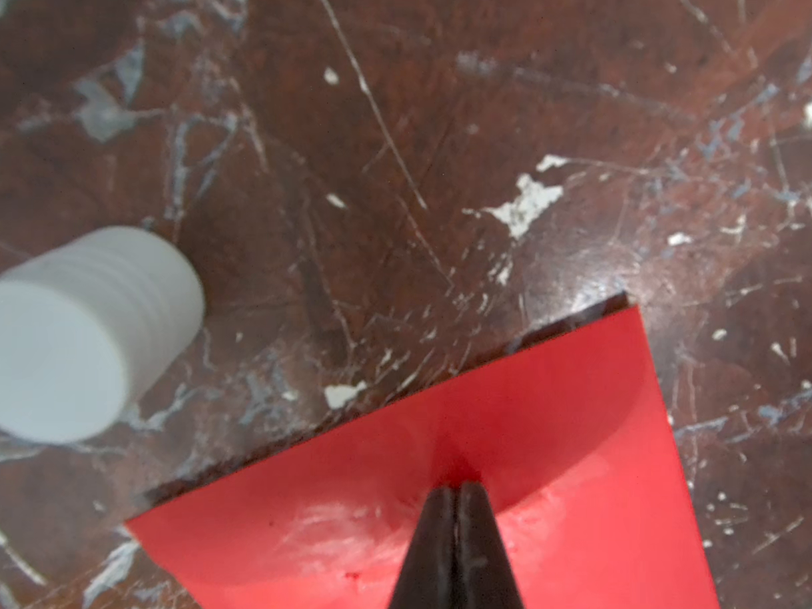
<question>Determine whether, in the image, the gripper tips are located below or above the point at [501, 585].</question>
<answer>above</answer>
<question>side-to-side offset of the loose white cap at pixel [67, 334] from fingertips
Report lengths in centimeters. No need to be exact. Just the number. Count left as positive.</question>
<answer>5</answer>
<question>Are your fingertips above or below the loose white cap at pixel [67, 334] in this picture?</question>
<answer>below</answer>
